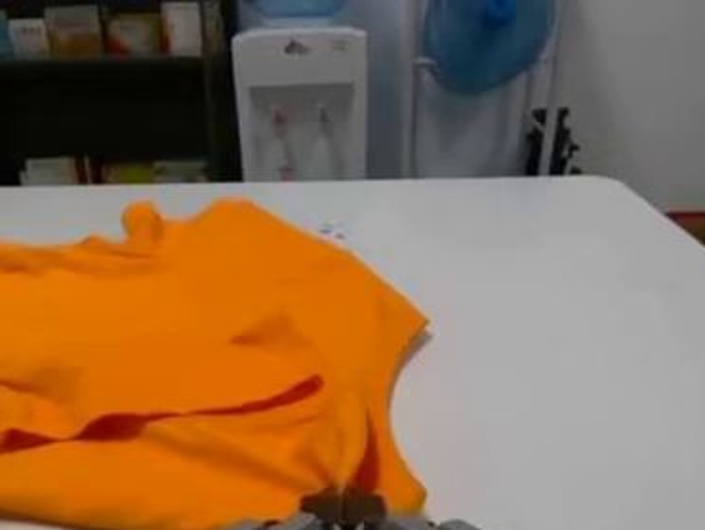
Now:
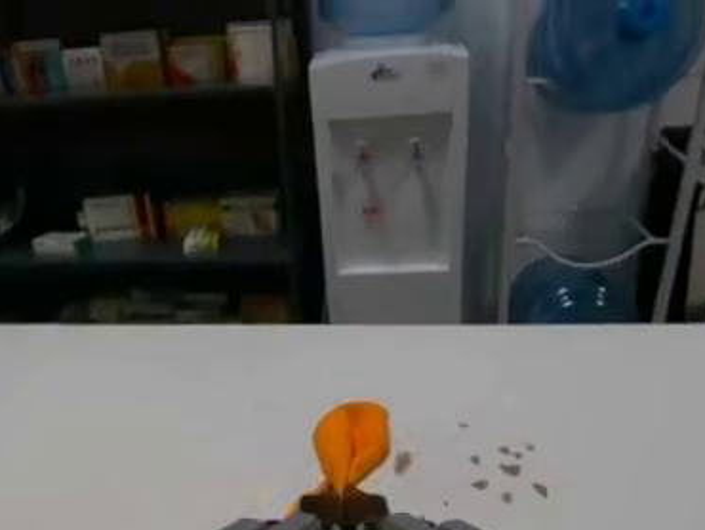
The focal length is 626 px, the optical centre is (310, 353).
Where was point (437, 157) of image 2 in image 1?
[341, 121]
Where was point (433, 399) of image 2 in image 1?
[287, 210]
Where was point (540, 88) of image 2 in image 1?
[429, 70]
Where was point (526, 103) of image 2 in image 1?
[418, 82]
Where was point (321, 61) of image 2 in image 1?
[242, 36]
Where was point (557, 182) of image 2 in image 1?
[451, 156]
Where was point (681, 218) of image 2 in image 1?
hidden
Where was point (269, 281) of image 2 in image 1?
hidden
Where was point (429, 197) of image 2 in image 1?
[336, 158]
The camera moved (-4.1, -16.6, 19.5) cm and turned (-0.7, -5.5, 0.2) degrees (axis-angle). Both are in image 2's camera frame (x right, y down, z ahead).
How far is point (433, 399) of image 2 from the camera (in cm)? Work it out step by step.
In image 1: (287, 210)
Lens distortion: small
Corrected for the turn = (287, 210) rotated by (0.7, 5.5, -0.2) degrees = (347, 202)
Shift in y = 202 − 399 = -197 px
Pixels from centre = 202 − 353 = -151 px
Depth = (focal length × move down − pixels from centre × move ahead) ÷ shift = (626 × (-16.6) − (-151) × 19.5) ÷ (-197) = (-10391.6 − (-2944.5)) ÷ (-197) = -7447.1 ÷ (-197) = 37.8 cm
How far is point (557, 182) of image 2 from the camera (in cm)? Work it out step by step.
In image 1: (451, 156)
Lens distortion: small
Corrected for the turn = (451, 156) rotated by (0.7, 5.5, -0.2) degrees = (516, 142)
Shift in x = 516 − 557 = -41 px
Pixels from centre = 516 − 310 = 206 px
Depth = (focal length × move right − pixels from centre × move ahead) ÷ shift = (626 × (-4.1) − 206 × 19.5) ÷ (-41) = (-2566.6 − 4017) ÷ (-41) = -6583.6 ÷ (-41) = 160.6 cm
